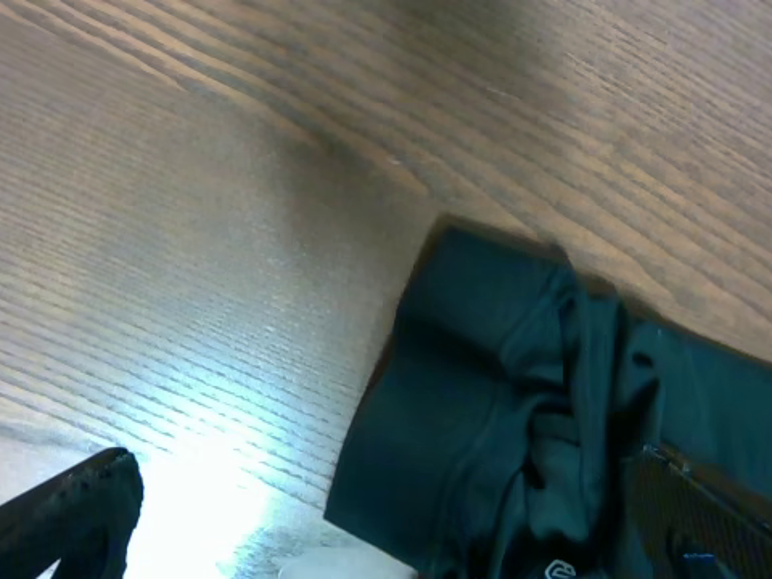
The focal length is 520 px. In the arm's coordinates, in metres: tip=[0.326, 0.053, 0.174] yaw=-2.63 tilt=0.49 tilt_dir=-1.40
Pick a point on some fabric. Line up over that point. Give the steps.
Fabric: at (531, 385)
Spot straight below the gripper: (323, 354)
Offset right in the picture: about 0.111 m
Offset up in the picture: about -0.017 m
Picture right, in the arm's axes = (cos(yaw), sin(yaw)) = (cos(-2.63), sin(-2.63)) = (-0.872, -0.490)
Picture up, in the arm's axes = (-sin(yaw), cos(yaw)) = (0.490, -0.872)
Move = offset right * picture right + offset up * picture up = 0.111 * (-0.872, -0.490) + (-0.017) * (0.490, -0.872) = (-0.105, -0.040) m
New position = tip + move = (0.326, 0.053) + (-0.105, -0.040) = (0.221, 0.013) m
Distance to move = sqrt((-0.105)^2 + (-0.040)^2) = 0.112 m
Lined up before the move (within 0.02 m)? 0.112 >= 0.02, so no
